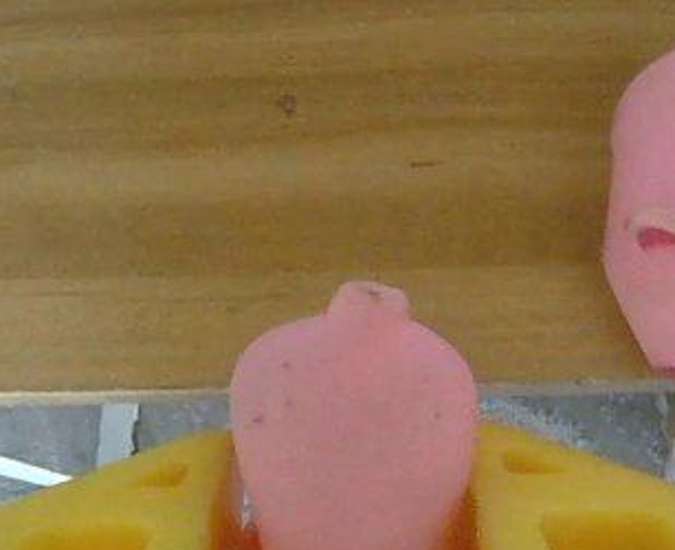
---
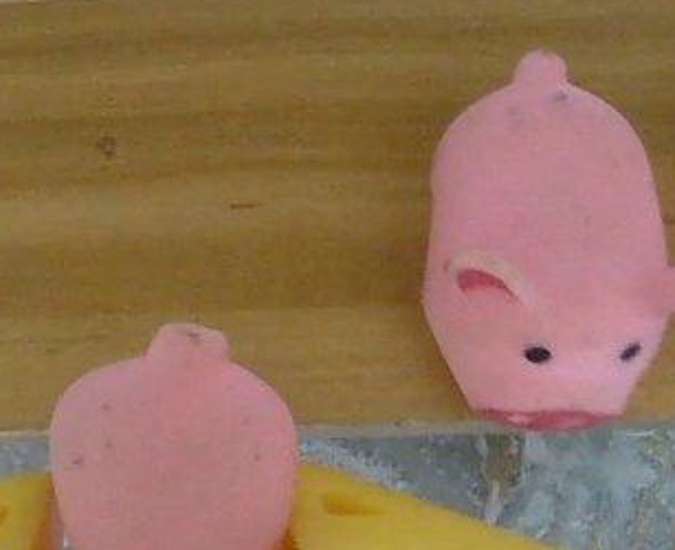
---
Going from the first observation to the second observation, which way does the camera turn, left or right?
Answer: Right.
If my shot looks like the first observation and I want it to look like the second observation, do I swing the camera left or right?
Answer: Right.
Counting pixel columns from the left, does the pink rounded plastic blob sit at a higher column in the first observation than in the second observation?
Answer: Yes.
